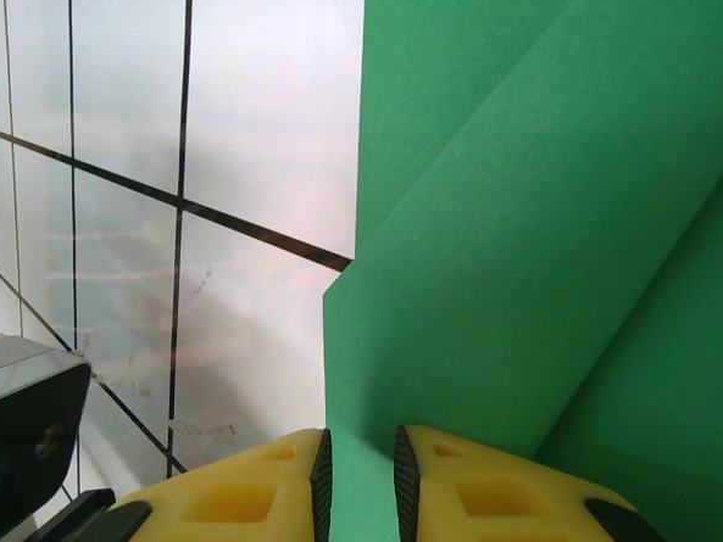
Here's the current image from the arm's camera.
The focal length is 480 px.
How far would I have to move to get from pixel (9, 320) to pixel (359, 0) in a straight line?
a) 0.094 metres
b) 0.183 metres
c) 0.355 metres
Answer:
c
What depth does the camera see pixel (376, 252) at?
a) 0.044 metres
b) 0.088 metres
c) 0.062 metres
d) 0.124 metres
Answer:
b
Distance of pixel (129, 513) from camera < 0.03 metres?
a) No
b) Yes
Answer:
a
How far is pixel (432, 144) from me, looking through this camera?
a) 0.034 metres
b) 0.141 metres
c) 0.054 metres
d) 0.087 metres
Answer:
d
